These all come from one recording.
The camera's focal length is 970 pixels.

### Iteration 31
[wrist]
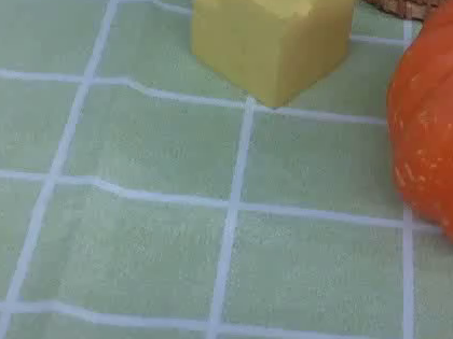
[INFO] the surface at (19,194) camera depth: 26.8 centimetres

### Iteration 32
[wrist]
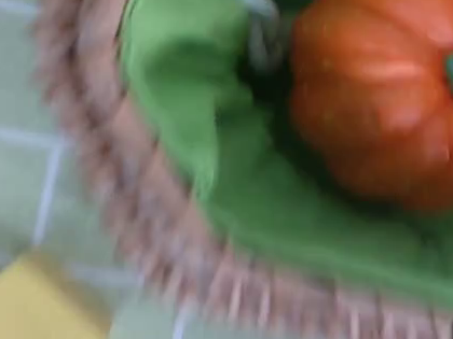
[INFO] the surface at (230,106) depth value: 25.4 centimetres
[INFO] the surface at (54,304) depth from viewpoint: 28.9 centimetres
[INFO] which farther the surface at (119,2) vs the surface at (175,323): the surface at (175,323)

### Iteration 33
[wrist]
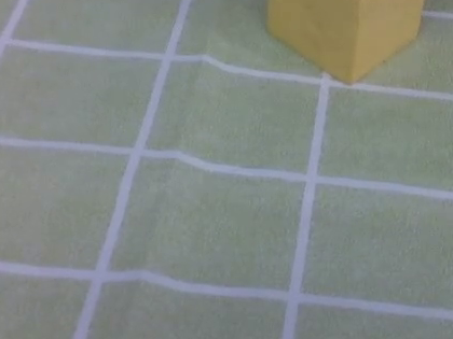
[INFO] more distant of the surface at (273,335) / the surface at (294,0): the surface at (294,0)
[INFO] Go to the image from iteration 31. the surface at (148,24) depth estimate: 31.8 centimetres
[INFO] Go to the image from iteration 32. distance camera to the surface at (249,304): 20.0 centimetres
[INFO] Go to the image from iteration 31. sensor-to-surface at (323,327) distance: 24.4 centimetres
